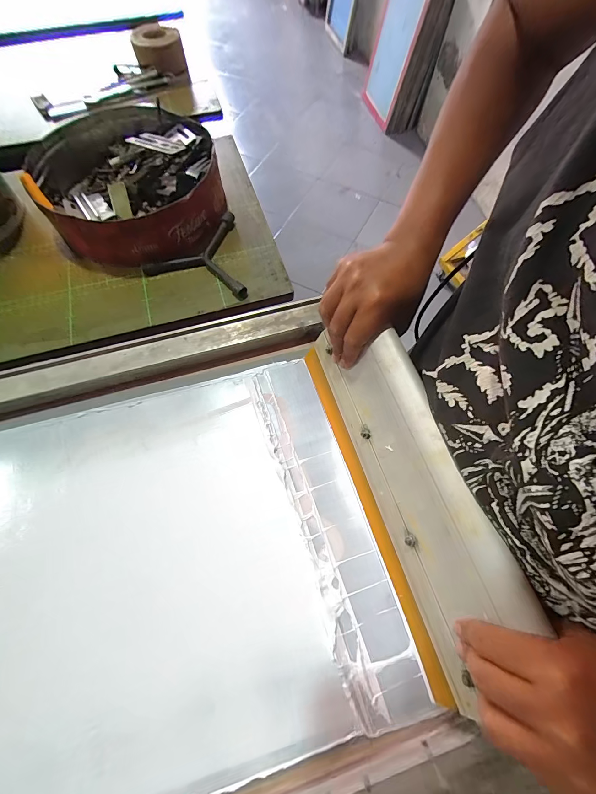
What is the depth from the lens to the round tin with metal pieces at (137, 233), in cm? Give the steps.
Edge pixels: (23, 183), (223, 183)
Physical size parallel to the image plane ≈ 30.5 cm
Size in pixels = 223 - 23 = 200 px
Focal length ≈ 330 px
Distance = focal length * physical size / size in pixels = 330 * 30.5 / 200 = 50.3 cm
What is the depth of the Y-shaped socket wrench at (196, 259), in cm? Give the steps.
Edge pixels: (141, 268), (247, 295)
Physical size parallel to the image plane ≈ 16.3 cm
Size in pixels = sqrt((247 - 141)^2 + (295 - 268)^2) = 109 px
Distance = focal length * physical size / size in pixels = 330 * 16.3 / 109 = 49.3 cm
